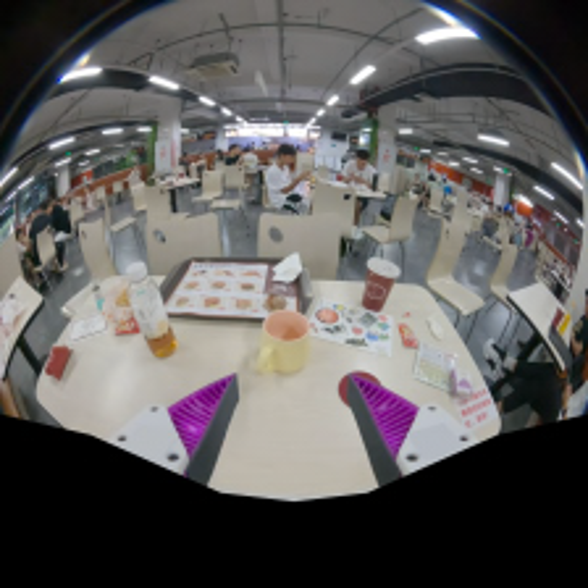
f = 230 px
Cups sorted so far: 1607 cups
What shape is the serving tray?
The tray is rectangular with rounded corners.
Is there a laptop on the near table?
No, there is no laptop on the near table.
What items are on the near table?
Bottle, tray, mug, paper cup, papers, wrappers
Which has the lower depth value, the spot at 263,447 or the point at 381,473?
the point at 381,473
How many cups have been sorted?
1607 cups
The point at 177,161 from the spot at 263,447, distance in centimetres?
about 772.2 centimeters
